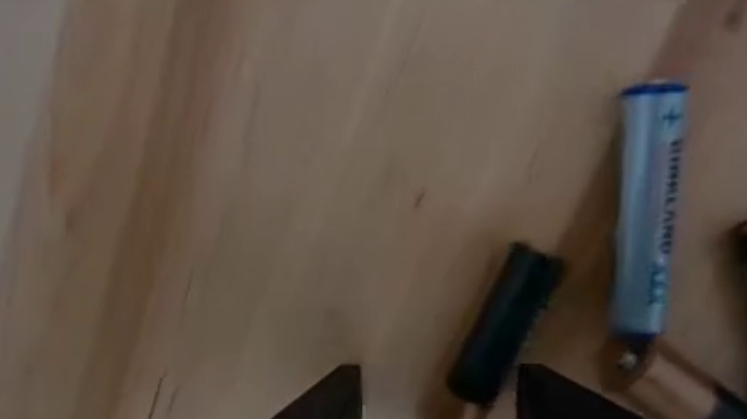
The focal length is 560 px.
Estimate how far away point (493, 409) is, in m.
0.111
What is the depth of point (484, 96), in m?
0.095
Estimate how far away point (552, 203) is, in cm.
10.1
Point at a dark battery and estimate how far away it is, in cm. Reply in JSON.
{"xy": [493, 328], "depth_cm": 10.2}
